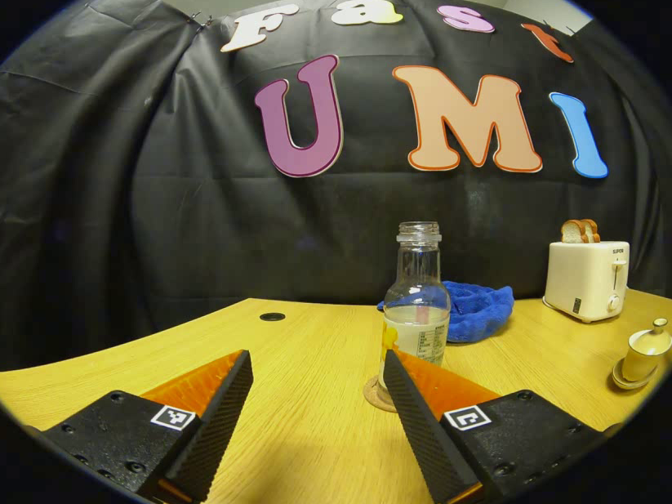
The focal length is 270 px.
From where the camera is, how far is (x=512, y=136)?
0.438 metres

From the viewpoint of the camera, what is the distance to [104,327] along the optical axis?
527 millimetres

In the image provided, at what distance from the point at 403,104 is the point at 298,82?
0.901 feet

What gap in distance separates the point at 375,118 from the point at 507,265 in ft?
1.548

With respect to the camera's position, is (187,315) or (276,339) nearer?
(276,339)

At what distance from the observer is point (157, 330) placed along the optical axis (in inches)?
24.99

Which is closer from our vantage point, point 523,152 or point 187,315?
point 523,152

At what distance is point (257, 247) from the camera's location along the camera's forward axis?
0.593 meters

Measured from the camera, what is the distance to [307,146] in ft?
1.747

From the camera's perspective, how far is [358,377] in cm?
27.4

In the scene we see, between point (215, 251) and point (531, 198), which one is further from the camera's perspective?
point (215, 251)

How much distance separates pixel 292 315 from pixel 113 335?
2.028 ft

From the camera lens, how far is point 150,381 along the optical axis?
21.6 centimetres

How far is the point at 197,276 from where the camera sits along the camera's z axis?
61.1 centimetres

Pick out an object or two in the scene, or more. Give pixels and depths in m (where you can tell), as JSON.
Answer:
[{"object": "uncapped water bottle", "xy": [416, 302]}, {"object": "lidded teacup", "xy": [646, 343]}, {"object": "round coaster", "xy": [375, 394], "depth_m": 0.230}, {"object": "cream toaster", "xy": [589, 279]}, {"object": "wooden bench", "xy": [304, 458]}, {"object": "crumpled blue cloth", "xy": [478, 310]}]

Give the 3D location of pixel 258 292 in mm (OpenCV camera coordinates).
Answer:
(-189, 113, 613)

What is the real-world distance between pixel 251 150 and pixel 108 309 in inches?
26.87

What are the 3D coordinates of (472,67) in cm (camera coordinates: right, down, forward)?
(36.1, -52.4, 43.5)
